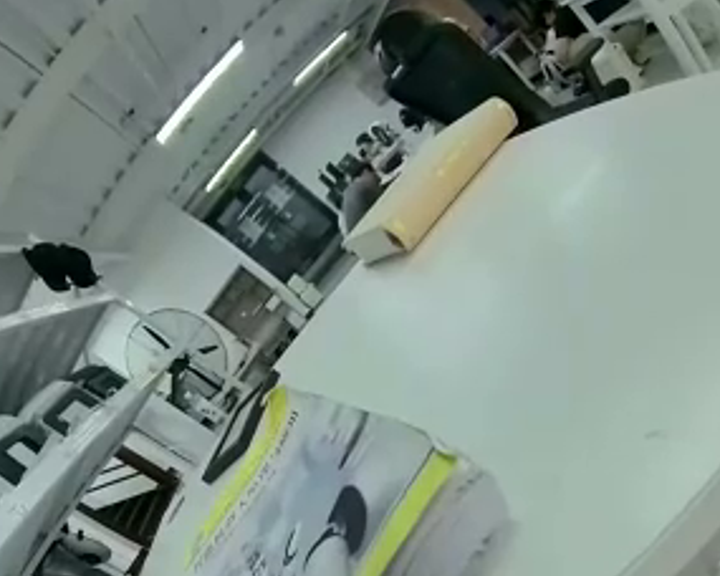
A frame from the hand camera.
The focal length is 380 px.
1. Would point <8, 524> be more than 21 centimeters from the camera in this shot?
Yes
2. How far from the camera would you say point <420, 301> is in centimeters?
29.8 centimeters
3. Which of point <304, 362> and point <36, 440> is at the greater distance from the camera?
Point <36, 440>
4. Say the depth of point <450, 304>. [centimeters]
25.2 centimeters
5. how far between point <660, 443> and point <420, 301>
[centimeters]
21.9 centimeters
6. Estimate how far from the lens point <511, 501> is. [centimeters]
10.2 centimeters
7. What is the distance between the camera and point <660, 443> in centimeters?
8.3 centimeters
